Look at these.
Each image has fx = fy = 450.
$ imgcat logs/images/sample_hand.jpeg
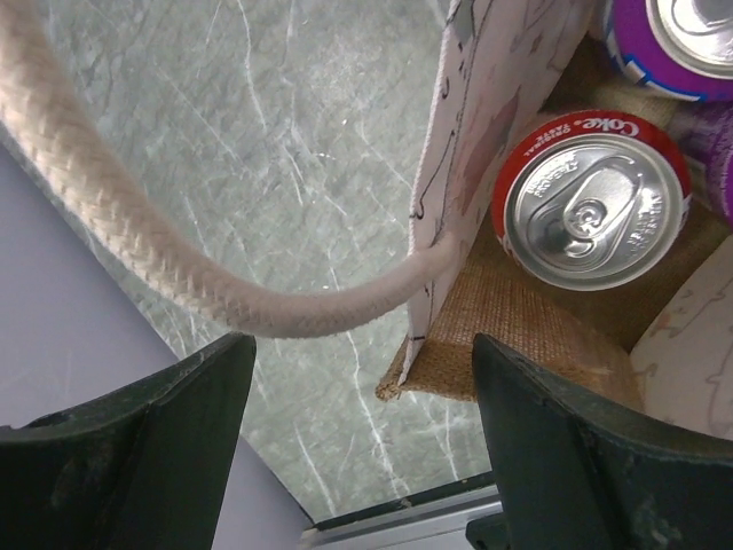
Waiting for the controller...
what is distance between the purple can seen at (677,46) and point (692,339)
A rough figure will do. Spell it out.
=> one hundred forty-eight millimetres
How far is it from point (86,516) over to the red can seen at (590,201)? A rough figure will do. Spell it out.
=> one hundred fifty-three millimetres
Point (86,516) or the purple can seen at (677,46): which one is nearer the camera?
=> point (86,516)
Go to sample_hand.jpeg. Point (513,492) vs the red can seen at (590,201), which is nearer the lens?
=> point (513,492)
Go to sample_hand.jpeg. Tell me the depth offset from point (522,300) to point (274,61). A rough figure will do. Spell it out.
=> fifty-nine millimetres
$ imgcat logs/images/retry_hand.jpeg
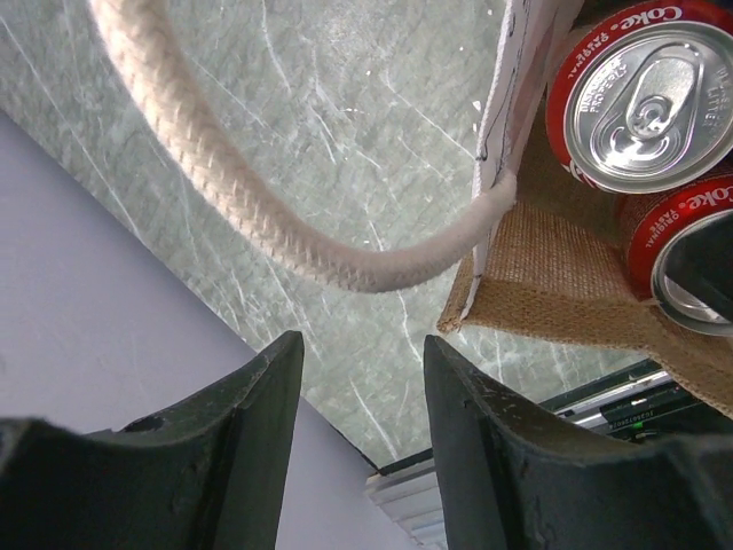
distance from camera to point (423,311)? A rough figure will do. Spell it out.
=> three hundred fifty-eight millimetres
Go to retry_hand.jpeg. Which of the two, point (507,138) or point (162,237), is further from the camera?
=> point (162,237)
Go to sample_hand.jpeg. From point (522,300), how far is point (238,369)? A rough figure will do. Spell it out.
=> one hundred fifty-one millimetres
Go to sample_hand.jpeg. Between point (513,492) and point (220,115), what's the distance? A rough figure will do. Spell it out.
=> two hundred ninety-seven millimetres
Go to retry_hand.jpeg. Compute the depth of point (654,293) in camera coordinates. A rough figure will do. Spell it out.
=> one hundred seventy-four millimetres
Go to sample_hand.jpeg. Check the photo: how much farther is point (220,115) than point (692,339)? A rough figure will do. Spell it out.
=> ninety-nine millimetres
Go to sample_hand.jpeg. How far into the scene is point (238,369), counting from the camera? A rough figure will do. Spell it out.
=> one hundred twenty-eight millimetres
